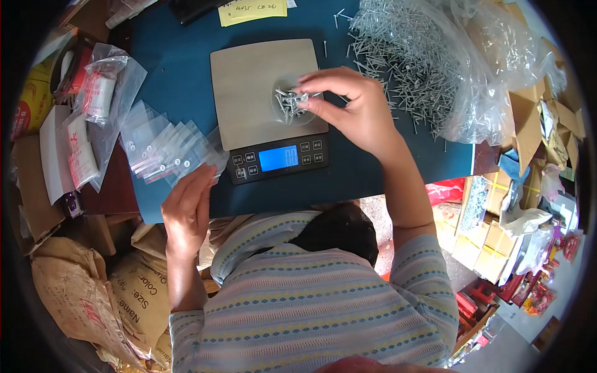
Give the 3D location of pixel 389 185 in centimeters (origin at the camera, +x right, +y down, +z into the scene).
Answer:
(13.4, 0.0, 26.3)

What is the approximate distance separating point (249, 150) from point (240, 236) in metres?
0.15

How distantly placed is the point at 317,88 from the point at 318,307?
0.24m

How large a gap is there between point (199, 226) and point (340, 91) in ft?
0.74

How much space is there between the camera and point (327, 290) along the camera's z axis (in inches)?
8.28

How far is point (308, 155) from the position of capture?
30.3 cm

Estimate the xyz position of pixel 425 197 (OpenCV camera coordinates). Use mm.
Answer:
(199, 20, 252)

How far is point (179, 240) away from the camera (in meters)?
0.20

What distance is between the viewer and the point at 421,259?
0.22 m

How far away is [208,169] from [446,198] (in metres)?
0.82

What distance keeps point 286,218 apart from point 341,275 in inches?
5.78

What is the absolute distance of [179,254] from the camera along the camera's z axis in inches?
8.37

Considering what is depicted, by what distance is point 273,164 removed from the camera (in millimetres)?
296

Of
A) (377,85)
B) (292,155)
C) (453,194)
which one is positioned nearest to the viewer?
(377,85)

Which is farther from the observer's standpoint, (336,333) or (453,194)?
(453,194)

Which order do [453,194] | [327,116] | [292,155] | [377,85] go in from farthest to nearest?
1. [453,194]
2. [292,155]
3. [327,116]
4. [377,85]

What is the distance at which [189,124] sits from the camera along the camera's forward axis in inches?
10.32

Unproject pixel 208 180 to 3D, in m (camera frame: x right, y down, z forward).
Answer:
(-0.109, -0.006, 0.213)

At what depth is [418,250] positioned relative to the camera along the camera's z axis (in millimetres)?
238

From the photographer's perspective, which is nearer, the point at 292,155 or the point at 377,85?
the point at 377,85

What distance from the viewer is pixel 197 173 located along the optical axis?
0.715ft

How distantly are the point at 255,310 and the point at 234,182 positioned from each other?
7.63 inches
